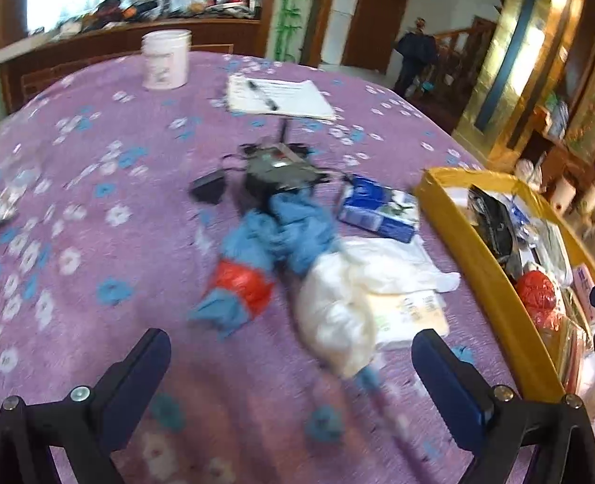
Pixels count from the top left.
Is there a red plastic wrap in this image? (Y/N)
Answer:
Y
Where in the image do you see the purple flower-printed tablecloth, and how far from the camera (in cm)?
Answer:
[56, 220], 19.2 cm
